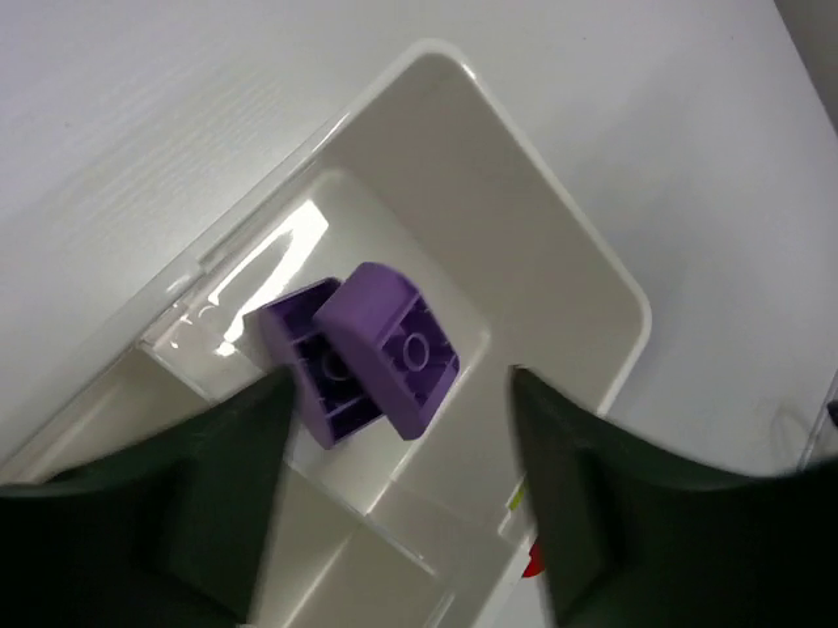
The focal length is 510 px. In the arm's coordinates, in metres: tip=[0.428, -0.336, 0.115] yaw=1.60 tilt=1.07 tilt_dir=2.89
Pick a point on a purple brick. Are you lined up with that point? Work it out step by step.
Purple brick: at (380, 347)
Spot straight below the gripper: (359, 379)
Gap right in the picture ≈ 0.002 m
Gap up in the picture ≈ 0.010 m
Picture right, in the arm's axes = (cos(yaw), sin(yaw)) = (cos(1.60), sin(1.60)) = (-0.029, 1.000)
Picture up, in the arm's axes = (-sin(yaw), cos(yaw)) = (-1.000, -0.029)
Move = gap right × picture right + gap up × picture up = 0.002 × (-0.029, 1.000) + 0.010 × (-1.000, -0.029) = (-0.010, 0.002) m
Target = tip + move = (0.428, -0.336) + (-0.010, 0.002) = (0.418, -0.334) m
Distance to move = √((-0.010)² + 0.002²) = 0.010 m
Lined up (within 0.02 m)? 0.010 < 0.02, so yes
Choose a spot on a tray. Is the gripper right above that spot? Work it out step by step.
Tray: at (576, 249)
Spot straight below the gripper: (359, 379)
Gap right in the picture ≈ 0.081 m
Gap up in the picture ≈ 0.050 m
Picture right, in the arm's axes = (cos(yaw), sin(yaw)) = (cos(1.60), sin(1.60)) = (-0.029, 1.000)
Picture up, in the arm's axes = (-sin(yaw), cos(yaw)) = (-1.000, -0.029)
Move = gap right × picture right + gap up × picture up = 0.081 × (-0.029, 1.000) + 0.050 × (-1.000, -0.029) = (-0.052, 0.080) m
Target = tip + move = (0.428, -0.336) + (-0.052, 0.080) = (0.376, -0.256) m
Distance to move = √((-0.052)² + 0.080²) = 0.095 m
Lined up (within 0.02 m)? 0.095 ≥ 0.02, so no
